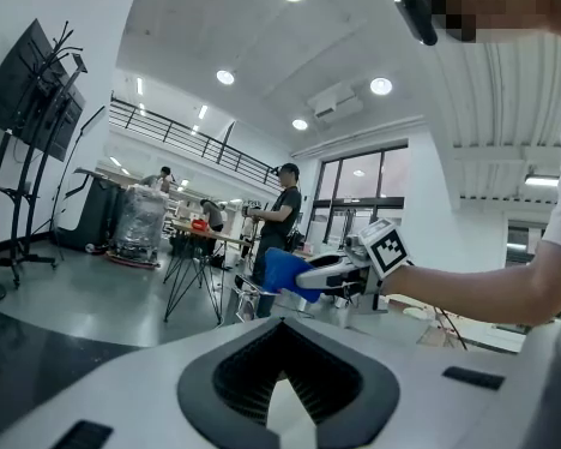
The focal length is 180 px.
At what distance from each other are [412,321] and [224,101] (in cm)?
799.5

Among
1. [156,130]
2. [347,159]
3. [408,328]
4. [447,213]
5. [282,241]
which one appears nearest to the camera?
[282,241]

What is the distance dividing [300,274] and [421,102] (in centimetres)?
201.6

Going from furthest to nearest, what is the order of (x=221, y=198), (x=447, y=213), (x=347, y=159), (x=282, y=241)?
1. (x=221, y=198)
2. (x=347, y=159)
3. (x=447, y=213)
4. (x=282, y=241)

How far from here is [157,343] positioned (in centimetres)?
87.6

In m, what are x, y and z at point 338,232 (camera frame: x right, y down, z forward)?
(1.934, 0.253, 5.838)

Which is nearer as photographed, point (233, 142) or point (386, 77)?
point (386, 77)

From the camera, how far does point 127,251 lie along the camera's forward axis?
1.98m

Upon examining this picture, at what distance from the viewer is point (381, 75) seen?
3.62m

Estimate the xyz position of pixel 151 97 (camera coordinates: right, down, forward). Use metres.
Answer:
(-5.036, -5.010, 5.396)

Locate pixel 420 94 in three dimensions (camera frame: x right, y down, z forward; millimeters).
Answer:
(1239, -1178, 1172)

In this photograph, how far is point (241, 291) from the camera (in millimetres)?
295

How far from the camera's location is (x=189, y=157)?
5118 millimetres

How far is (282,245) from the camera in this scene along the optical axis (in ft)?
5.38

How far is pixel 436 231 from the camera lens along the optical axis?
3.29m

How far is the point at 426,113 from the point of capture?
1.34 m

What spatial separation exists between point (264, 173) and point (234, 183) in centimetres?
137.1

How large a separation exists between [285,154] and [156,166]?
198.63 inches

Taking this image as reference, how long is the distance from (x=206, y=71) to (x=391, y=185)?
679.7cm

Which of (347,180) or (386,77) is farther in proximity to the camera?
(347,180)

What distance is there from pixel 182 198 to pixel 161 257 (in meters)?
4.03

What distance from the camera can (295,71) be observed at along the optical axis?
4444 mm

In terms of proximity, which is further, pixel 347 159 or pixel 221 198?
pixel 221 198
